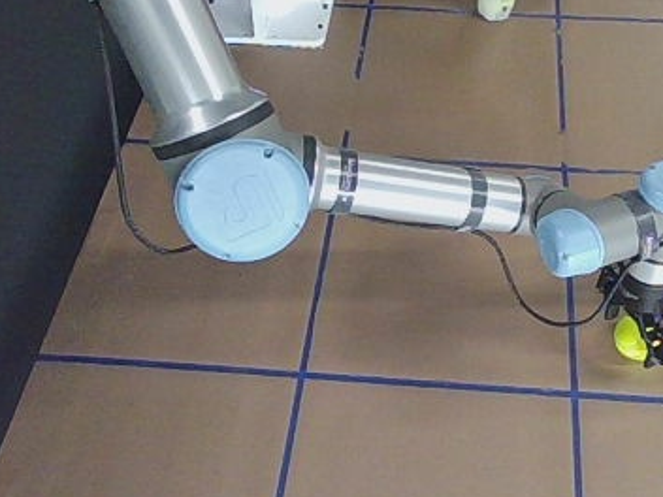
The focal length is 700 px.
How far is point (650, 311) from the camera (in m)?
0.91
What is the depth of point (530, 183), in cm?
89.0
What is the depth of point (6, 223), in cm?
108.2
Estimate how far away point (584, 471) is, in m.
0.95
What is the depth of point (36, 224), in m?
1.17
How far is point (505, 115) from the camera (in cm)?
130.7
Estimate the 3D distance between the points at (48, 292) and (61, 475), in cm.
37.7
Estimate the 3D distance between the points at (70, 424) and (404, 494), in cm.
48.2
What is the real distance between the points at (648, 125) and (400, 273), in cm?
55.4
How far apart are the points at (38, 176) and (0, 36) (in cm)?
25.1
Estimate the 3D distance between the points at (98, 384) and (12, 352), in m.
0.24
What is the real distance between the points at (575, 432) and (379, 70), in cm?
75.9
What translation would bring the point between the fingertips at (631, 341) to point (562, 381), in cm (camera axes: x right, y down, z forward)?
-10.1, 5.9, 0.5
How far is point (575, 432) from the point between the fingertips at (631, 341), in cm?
15.3
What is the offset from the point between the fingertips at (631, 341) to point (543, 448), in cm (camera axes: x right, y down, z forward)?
-13.7, 13.7, -5.0
